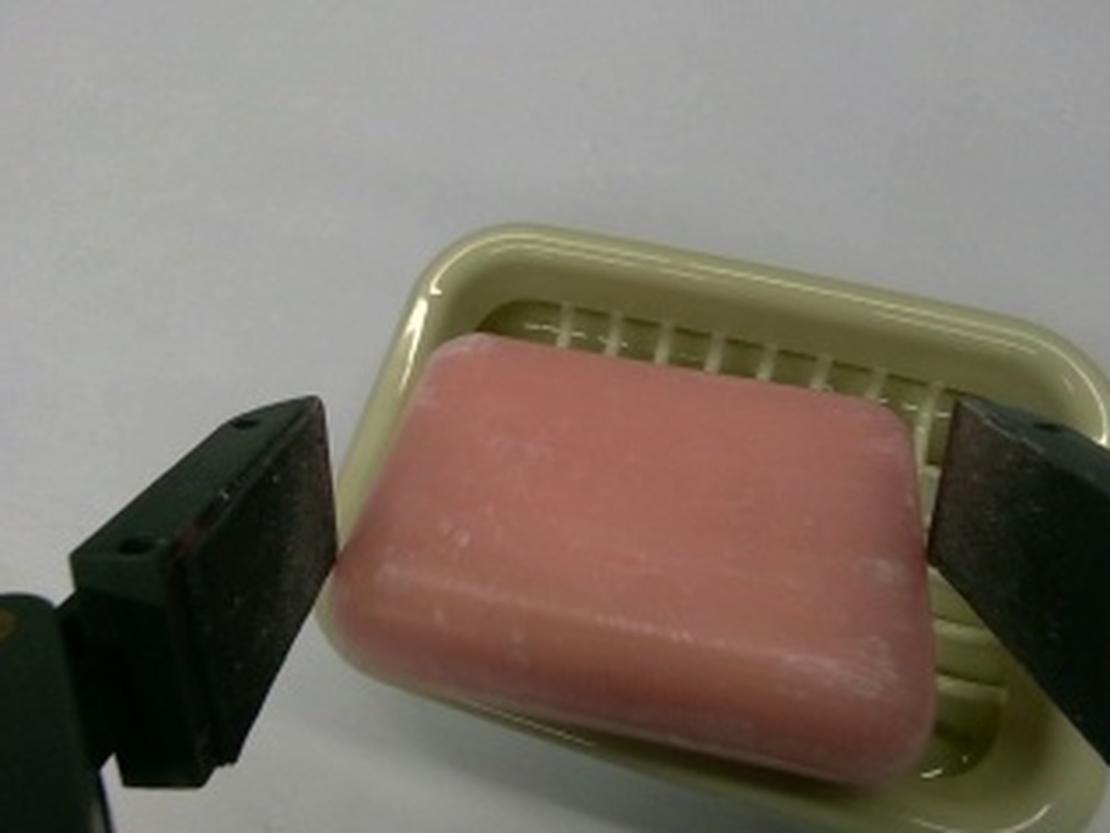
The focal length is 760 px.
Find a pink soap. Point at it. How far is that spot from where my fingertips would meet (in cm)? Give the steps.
Where the fingertips would meet: at (629, 457), depth ~ 11.2 cm
Pink soap: at (611, 589), depth ~ 9.8 cm
Forward = object depth - fingertip depth = 9.8 - 11.2 = -1.4 cm
Right of the fingertips ~ -0.4 cm
Down from the fingertips ~ 1.6 cm
Distance = sqrt(forward**2 + right**2 + down**2) = sqrt((-1.4)**2 + (-0.4)**2 + 1.6**2) = 2.2 cm
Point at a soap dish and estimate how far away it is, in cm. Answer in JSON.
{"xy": [562, 288], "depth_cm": 14.4}
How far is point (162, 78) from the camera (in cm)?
21.0
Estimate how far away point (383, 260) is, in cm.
18.1
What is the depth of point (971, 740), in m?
0.118
